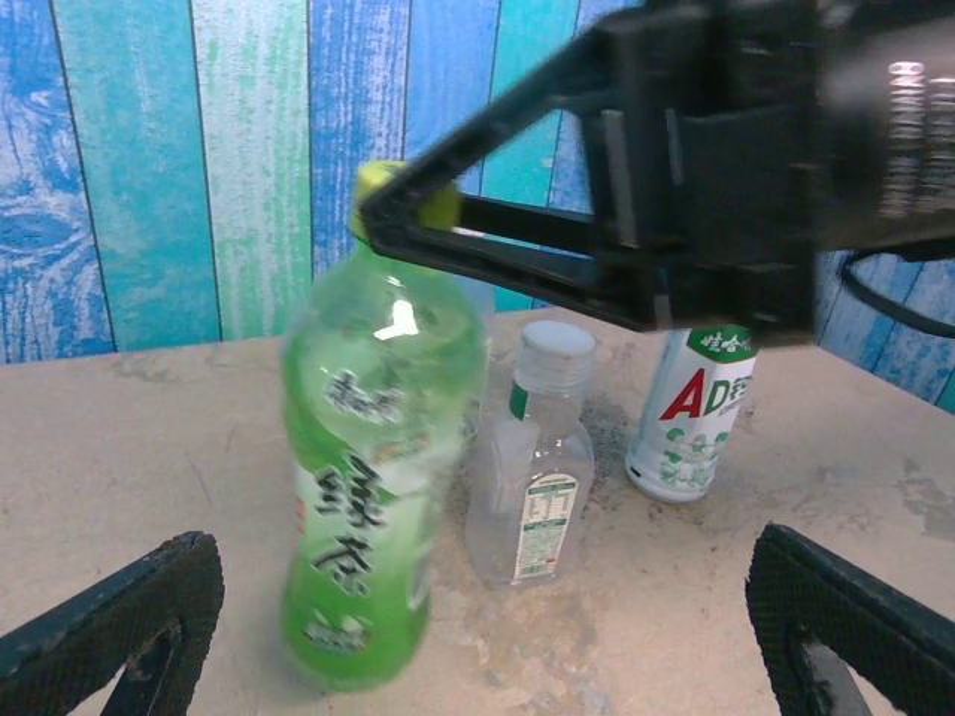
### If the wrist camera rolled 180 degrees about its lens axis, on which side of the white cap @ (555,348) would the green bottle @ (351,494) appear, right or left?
right

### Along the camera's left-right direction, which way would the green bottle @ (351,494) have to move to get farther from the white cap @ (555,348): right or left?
left

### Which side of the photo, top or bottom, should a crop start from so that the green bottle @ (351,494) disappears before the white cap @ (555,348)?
bottom

